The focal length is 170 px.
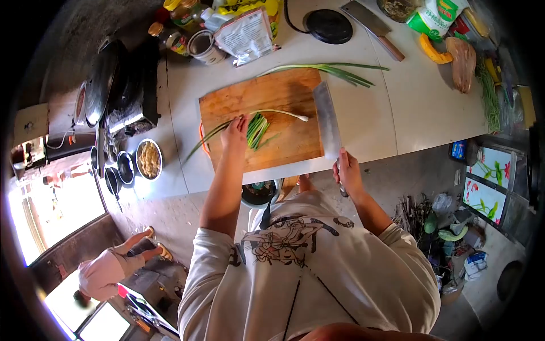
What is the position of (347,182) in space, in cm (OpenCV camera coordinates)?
(16.6, 3.7, 38.4)

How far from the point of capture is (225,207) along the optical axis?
13.63 inches

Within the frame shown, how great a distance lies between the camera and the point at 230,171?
14.78 inches

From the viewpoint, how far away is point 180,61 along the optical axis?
507 millimetres

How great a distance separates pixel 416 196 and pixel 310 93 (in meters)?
1.529

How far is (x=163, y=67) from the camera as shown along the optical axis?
1.704 ft

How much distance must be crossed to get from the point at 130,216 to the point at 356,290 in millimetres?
2569

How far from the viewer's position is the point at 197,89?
0.523m

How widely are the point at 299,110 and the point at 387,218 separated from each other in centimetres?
38.3

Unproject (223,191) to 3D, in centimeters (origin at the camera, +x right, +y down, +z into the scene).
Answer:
(-11.2, 5.3, 35.6)

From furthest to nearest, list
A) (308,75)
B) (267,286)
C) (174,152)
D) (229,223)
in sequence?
(174,152) > (308,75) > (229,223) > (267,286)

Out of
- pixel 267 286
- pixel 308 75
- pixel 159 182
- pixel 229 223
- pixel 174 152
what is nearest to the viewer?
pixel 267 286

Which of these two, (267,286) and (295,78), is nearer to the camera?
(267,286)

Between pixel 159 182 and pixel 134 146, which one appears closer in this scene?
pixel 134 146

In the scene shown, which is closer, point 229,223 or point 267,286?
point 267,286

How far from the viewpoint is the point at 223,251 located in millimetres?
273

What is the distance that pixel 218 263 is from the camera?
240 millimetres

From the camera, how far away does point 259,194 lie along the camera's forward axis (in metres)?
0.785

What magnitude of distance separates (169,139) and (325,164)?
56.3 centimetres

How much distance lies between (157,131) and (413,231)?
1.978 metres

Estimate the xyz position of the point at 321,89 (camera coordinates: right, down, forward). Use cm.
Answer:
(12.5, -21.2, 43.3)

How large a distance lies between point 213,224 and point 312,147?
1.158 feet

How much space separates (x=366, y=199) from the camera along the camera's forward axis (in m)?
0.360
